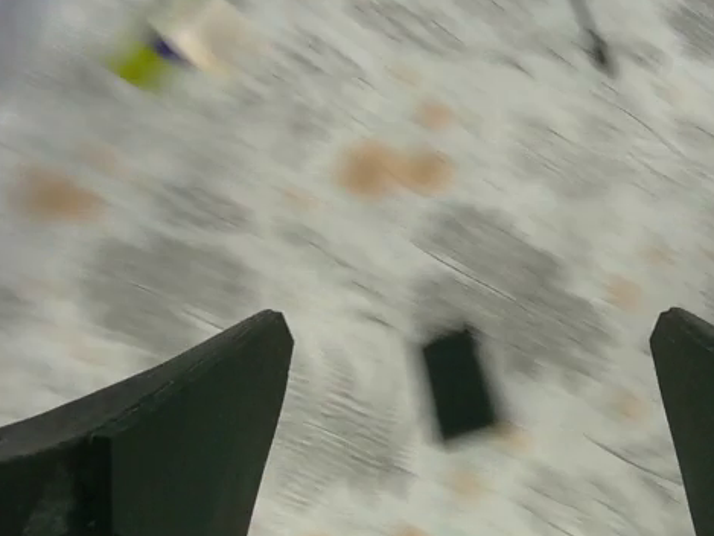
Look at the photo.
The distance from the camera to pixel [640, 192] is 341 millimetres.
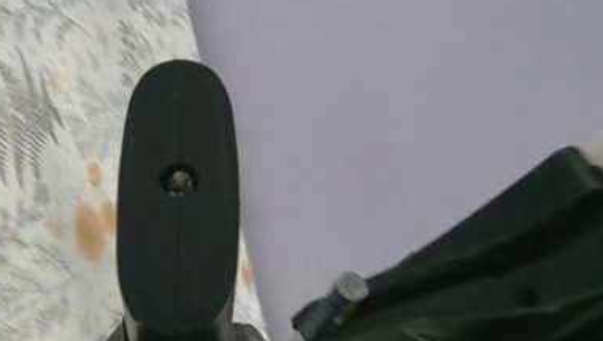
The distance from the camera to pixel [540, 178] is 277 millimetres.
